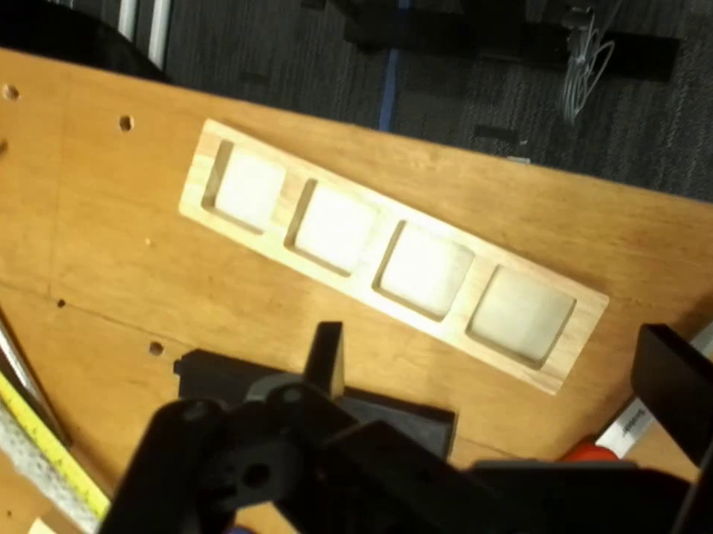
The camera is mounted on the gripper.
Question: Find a wooden four-compartment tray. Give the pixel, then the depth in centimetres.
Answer: column 457, row 325, 26.8 centimetres

Question: How far is the spot at pixel column 591, row 430 from me, looking through this camera?
Answer: Depth: 26.2 centimetres.

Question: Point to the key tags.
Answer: I can't spot any key tags.

